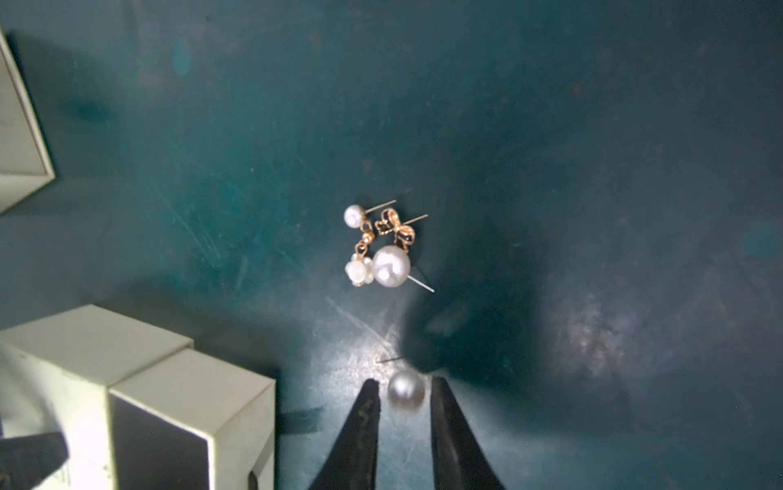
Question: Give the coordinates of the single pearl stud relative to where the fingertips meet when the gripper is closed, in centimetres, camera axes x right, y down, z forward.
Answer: (0.4, 0.6, 1.6)

